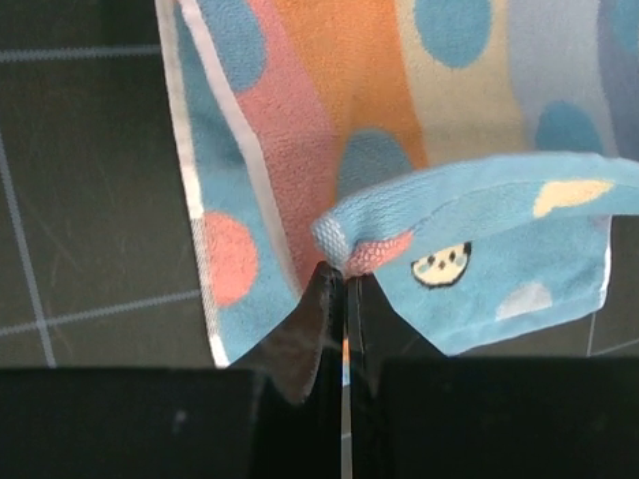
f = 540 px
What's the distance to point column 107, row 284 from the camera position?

~24 cm

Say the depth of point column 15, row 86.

~20 cm

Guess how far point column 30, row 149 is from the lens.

~21 cm

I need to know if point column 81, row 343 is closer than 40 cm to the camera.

yes

